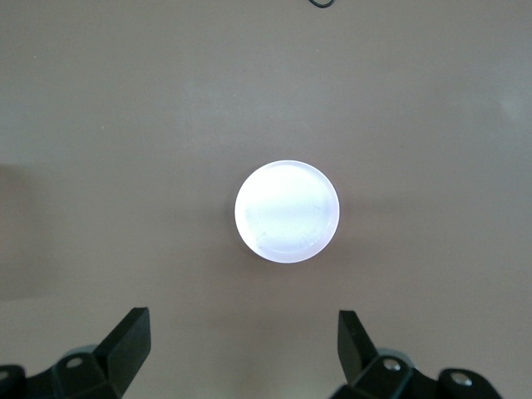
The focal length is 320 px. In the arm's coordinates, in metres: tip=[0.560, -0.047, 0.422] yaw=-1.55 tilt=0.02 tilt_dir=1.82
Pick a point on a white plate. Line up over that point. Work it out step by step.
White plate: at (287, 207)
Where the gripper would land: (264, 206)
Gap right in the image ≈ 0.042 m
Gap up in the image ≈ -0.003 m
Image right, in the arm's axes = (cos(yaw), sin(yaw)) = (cos(-1.55), sin(-1.55)) = (0.021, -1.000)
Image up, in the arm's axes = (-sin(yaw), cos(yaw)) = (1.000, 0.021)
Move = gap right × image right + gap up × image up = 0.042 × (0.021, -1.000) + (-0.003) × (1.000, 0.021) = (-0.002, -0.042) m
New position = tip + move = (0.560, -0.047) + (-0.002, -0.042) = (0.558, -0.089) m
Length of the move = √((-0.002)² + (-0.042)²) = 0.042 m
Lined up before moving (within 0.02 m)? 0.042 ≥ 0.02, so no
